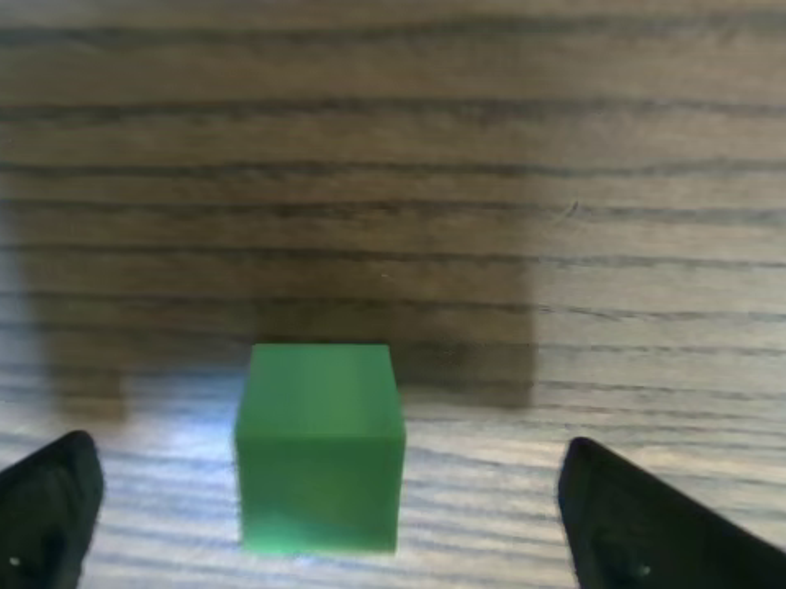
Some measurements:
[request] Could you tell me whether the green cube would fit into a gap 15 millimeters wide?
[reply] no
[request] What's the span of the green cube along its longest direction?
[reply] 36 millimeters
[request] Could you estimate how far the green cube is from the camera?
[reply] 81 millimeters
